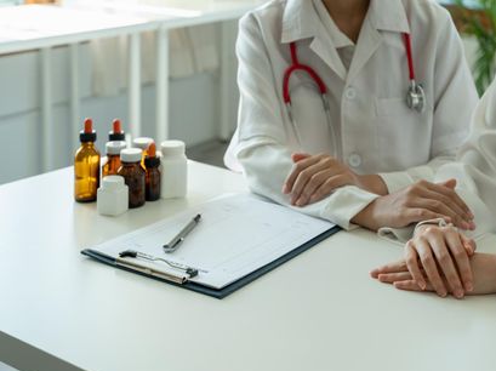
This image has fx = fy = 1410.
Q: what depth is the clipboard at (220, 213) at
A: 1.80 m
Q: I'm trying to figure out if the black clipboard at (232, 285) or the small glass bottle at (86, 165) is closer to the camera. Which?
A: the black clipboard
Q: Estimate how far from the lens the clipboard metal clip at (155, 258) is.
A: 1.64 m
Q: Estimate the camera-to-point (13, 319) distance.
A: 1.50 m
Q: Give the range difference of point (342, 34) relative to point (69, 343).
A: 0.56 m
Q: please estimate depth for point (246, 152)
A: 1.93 m
